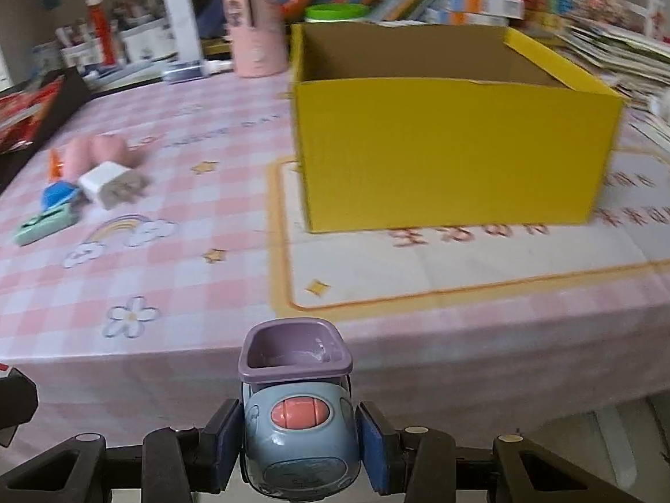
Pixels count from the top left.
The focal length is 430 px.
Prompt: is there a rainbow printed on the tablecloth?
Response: Yes, there's a rainbow with clouds printed on it.

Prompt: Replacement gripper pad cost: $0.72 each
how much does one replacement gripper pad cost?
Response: $0.72 each

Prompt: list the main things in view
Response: A yellow box, a small blue and purple toy vehicle, a white plug adapter, a pink bottle, a stack of papers and a checked tablecloth.

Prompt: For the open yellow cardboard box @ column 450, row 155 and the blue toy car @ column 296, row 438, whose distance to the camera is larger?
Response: open yellow cardboard box

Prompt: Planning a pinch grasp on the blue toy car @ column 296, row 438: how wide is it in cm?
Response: 3.1

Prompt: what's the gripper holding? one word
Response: Toy

